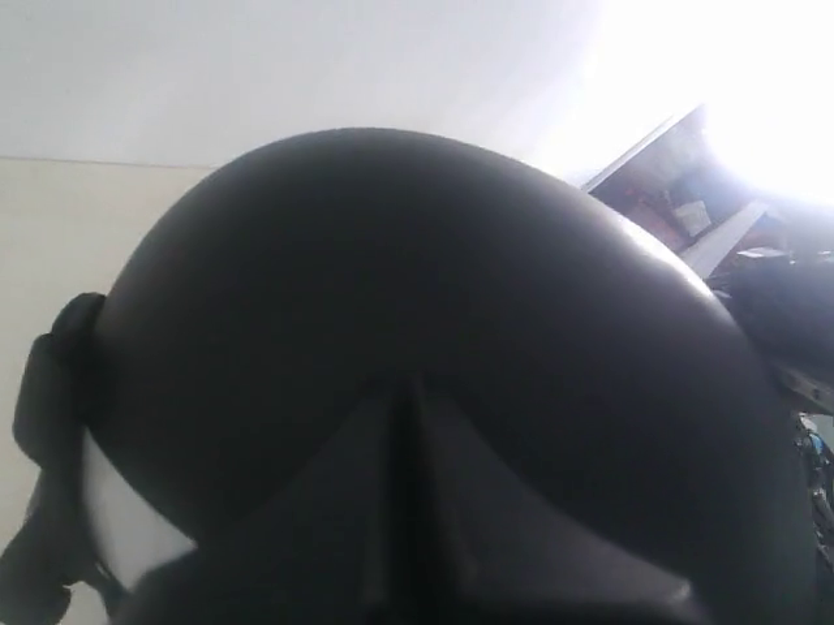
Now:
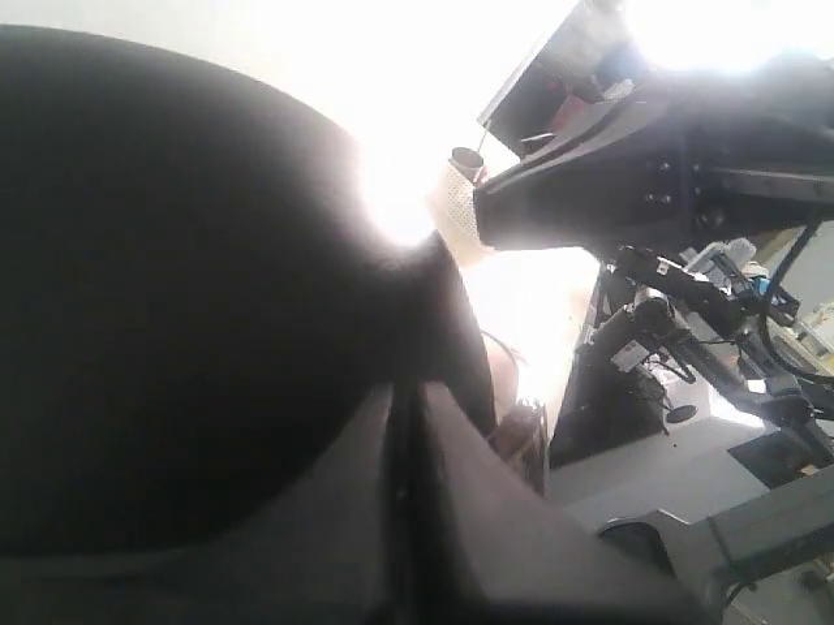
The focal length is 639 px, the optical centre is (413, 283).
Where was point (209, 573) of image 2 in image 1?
on the gripper
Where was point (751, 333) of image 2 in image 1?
[817, 494]
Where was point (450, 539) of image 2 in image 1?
on the gripper
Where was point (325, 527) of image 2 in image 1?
on the gripper
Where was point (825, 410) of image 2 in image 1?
out of view
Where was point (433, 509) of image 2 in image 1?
on the gripper
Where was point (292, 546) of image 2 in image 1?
on the gripper
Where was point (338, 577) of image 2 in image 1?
on the gripper
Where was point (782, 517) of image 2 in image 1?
out of view
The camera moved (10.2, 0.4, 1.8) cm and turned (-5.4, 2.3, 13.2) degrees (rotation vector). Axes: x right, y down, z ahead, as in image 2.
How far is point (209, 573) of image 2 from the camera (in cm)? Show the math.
Same point in image 1: it moves with the camera, so can't triangulate
Depth by eye ≈ 5.6 cm
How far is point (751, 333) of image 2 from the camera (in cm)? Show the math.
Same point in image 1: (817, 494)
Lens distortion: small
Corrected for the turn = (817, 494) rotated by (5.4, -2.3, -13.2) degrees = (804, 336)
Parallax in x = 804 − 751 = 53 px
Pixels from centre = 804 − 413 = 391 px
Depth = (focal length × move right − pixels from centre × move ahead) ÷ parallax = (639 × 10.2 − 391 × 1.8) ÷ 53 = (6517.8 − 703.8) ÷ 53 = 5814 ÷ 53 = 109.7 cm
